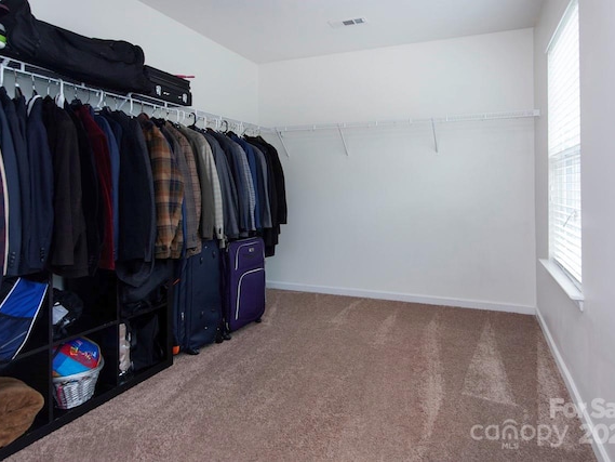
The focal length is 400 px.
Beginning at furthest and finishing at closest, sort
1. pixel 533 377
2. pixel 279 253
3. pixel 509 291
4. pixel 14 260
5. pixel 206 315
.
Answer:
1. pixel 279 253
2. pixel 509 291
3. pixel 206 315
4. pixel 533 377
5. pixel 14 260

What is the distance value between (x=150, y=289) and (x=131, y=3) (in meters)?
2.03

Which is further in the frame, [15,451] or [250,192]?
[250,192]

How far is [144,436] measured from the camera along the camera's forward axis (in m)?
1.78

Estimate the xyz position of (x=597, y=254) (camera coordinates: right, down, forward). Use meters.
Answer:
(1.20, 0.10, 1.61)

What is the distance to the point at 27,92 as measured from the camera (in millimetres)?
2181

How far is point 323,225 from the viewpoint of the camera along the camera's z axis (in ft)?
13.7

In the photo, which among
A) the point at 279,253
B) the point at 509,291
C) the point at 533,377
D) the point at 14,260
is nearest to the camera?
the point at 14,260

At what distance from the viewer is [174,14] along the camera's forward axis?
3089 millimetres

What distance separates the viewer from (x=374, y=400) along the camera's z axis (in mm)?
2052

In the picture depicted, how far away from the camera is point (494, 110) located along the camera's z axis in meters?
3.44

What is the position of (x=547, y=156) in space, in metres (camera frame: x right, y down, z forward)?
(1.72, -0.53, 2.79)

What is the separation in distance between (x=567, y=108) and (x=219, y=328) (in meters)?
2.65

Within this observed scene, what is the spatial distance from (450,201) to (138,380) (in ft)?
9.46

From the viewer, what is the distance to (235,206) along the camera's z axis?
9.42ft

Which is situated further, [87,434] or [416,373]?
[416,373]

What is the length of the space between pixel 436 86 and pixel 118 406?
349 cm

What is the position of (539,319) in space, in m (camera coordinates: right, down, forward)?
(1.87, 0.71, 3.14)

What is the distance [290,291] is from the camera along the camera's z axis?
14.1ft

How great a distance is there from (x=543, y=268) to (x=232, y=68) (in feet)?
10.9

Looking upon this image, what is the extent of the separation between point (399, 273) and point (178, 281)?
7.09 ft

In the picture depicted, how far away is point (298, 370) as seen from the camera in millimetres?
2410
